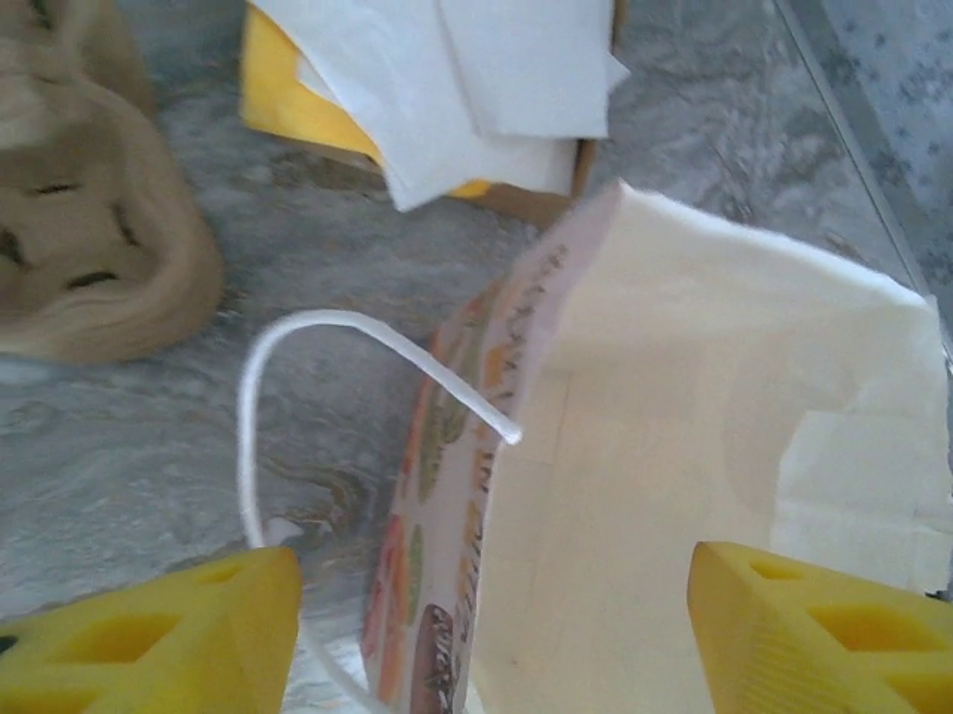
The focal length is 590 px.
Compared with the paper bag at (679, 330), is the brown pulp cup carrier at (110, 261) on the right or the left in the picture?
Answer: left
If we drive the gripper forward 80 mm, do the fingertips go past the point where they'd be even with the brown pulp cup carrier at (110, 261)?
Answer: Nope
